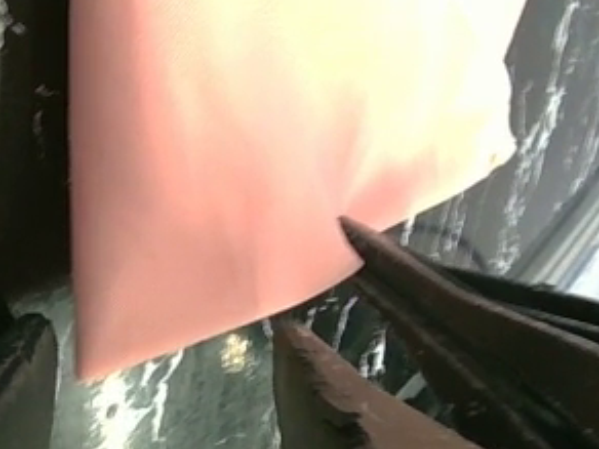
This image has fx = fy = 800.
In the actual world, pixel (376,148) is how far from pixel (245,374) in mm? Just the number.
75
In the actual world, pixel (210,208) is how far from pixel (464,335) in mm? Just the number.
62
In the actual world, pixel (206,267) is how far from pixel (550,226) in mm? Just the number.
435
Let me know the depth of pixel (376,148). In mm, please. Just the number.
220
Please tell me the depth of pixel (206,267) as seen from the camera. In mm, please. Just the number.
165
